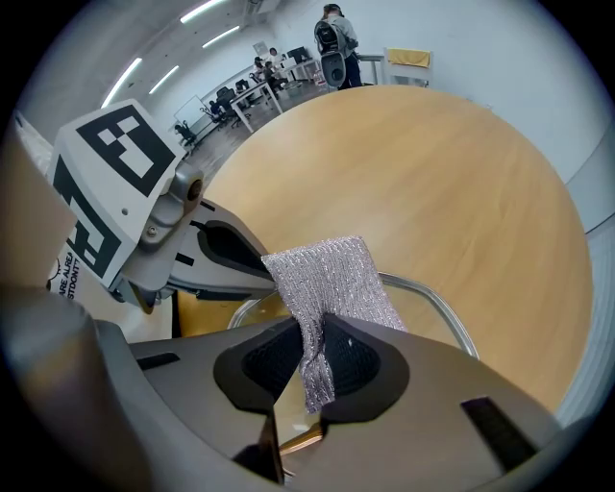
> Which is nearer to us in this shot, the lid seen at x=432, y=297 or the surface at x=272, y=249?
The lid seen at x=432, y=297 is closer to the camera.
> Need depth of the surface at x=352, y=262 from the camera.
Approximately 12.1 cm.
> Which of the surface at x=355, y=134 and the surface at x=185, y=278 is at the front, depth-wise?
The surface at x=185, y=278 is the nearer one.
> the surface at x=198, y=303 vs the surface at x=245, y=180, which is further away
The surface at x=245, y=180 is the more distant one.
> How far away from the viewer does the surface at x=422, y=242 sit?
14.9 cm or so.
